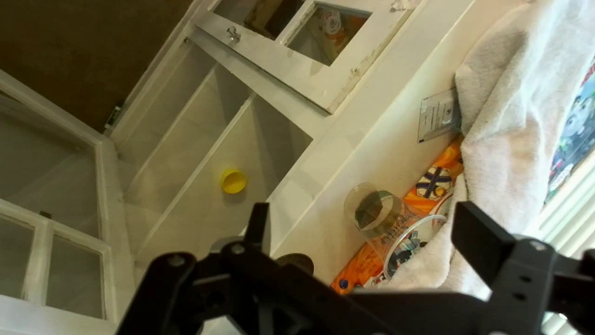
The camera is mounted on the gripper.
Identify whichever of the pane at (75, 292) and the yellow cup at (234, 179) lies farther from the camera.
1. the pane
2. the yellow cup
2
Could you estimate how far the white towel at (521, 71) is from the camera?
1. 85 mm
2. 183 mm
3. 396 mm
3
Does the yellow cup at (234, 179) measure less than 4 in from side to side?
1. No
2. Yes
2
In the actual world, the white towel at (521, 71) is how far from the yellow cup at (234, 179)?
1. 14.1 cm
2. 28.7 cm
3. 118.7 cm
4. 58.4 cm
4
